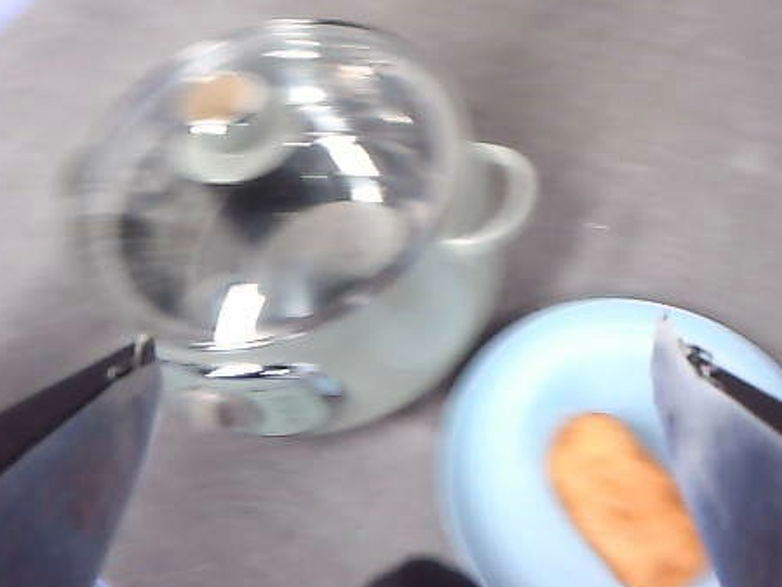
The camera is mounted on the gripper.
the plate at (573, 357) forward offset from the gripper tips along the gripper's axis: 294mm
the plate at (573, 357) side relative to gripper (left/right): Right
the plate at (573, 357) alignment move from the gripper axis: 99mm right and 185mm down
